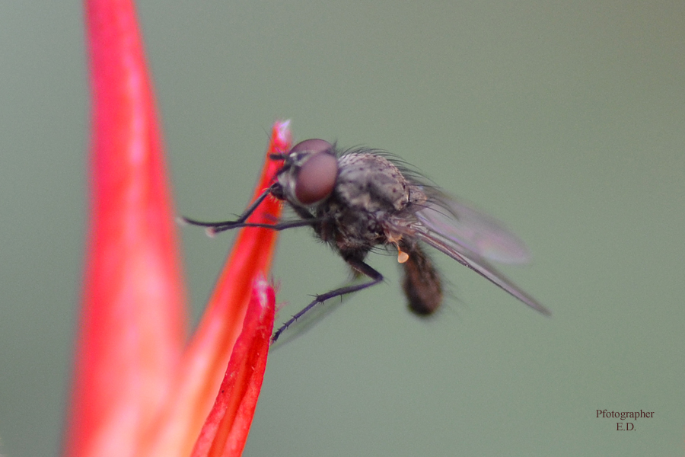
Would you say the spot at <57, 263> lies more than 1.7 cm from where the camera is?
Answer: Yes.
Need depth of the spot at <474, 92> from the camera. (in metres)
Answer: It's 0.035 m away.
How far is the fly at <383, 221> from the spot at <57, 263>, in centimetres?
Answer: They're about 0.9 cm apart.
